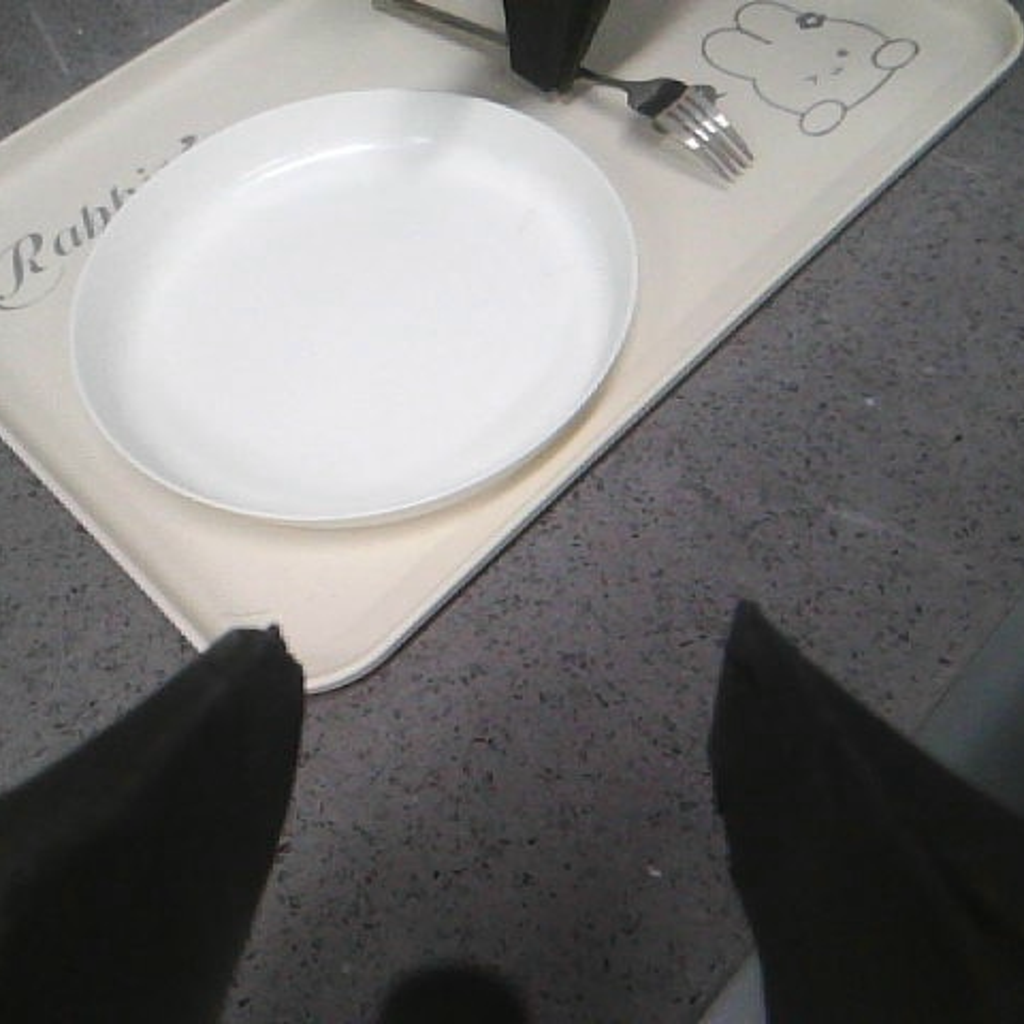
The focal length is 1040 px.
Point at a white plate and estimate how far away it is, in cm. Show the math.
Pixel: (365, 297)
Opposite edges: (73, 307), (632, 307)
Apparent size = 632 − 73 = 559 px
Actual size ≈ 18.2 cm
Distance from the camera = focal length × actual size / apparent size = 1040 × 18.2 / 559 = 33.9 cm
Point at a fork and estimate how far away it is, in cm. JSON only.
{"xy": [683, 112], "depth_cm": 38.6}
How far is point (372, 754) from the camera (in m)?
0.277
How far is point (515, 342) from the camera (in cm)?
34.2
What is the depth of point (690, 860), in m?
0.256
